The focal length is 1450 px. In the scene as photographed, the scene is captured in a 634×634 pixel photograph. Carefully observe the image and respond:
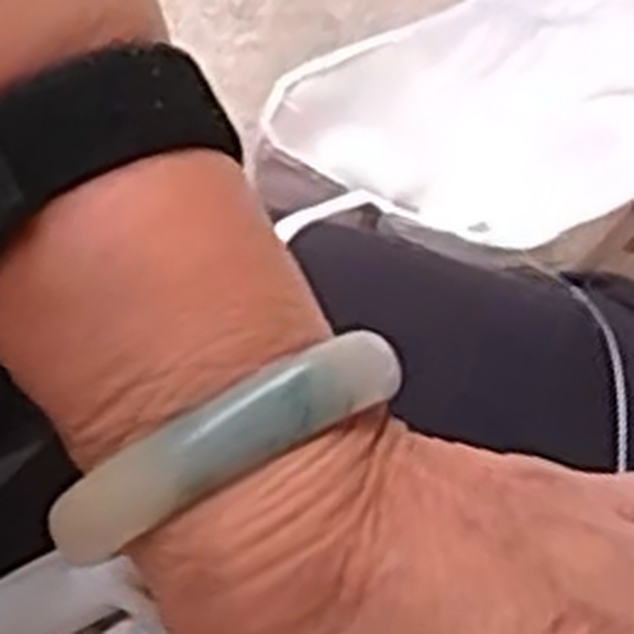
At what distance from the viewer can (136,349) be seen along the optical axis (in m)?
0.230

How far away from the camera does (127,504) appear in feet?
0.799

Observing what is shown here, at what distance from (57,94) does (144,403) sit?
52 mm

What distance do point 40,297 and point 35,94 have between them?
1.29 inches

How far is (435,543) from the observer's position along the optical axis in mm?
235

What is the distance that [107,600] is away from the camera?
12.09 inches

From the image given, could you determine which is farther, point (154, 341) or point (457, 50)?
point (457, 50)

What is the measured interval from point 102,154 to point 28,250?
0.020 m

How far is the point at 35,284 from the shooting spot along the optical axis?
9.27 inches

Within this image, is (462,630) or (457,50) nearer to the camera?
(462,630)

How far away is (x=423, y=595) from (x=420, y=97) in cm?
38.4

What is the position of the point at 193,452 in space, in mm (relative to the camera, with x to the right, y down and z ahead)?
(-20, 22, 234)

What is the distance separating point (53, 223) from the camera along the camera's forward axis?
0.234m

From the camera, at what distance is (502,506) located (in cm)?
24.8

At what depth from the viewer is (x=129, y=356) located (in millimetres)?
231

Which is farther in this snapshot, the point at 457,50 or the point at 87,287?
the point at 457,50

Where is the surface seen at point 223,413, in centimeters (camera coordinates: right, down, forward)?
(-1.5, 1.5, 23.2)

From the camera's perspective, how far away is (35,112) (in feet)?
0.766

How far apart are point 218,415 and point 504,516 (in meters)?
0.052

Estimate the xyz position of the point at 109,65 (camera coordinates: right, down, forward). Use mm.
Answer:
(-34, -42, 240)

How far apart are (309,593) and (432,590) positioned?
0.064 ft
